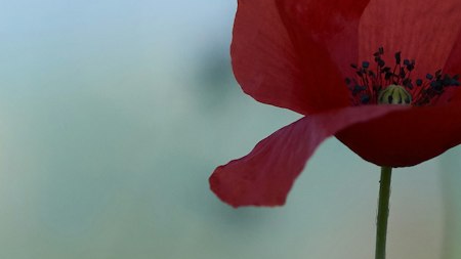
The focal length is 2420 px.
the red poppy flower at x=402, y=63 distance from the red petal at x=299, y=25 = 29 millimeters
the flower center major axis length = 19 millimeters
